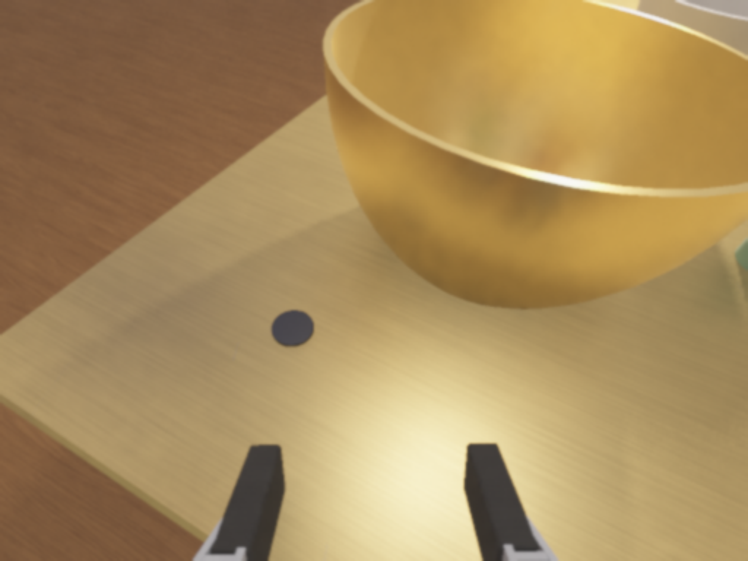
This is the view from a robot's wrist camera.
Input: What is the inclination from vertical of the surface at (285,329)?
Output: Around 90 deg
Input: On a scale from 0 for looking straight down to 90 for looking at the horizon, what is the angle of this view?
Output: Around 41 deg
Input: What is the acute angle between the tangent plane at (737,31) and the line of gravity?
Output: Around 8 deg
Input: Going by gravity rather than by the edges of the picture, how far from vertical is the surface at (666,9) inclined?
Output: Around 8 deg
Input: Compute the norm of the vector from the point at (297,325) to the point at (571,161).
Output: Around 7.1 inches
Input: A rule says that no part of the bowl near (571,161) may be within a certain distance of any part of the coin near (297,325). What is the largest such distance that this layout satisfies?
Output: Around 1.8 inches
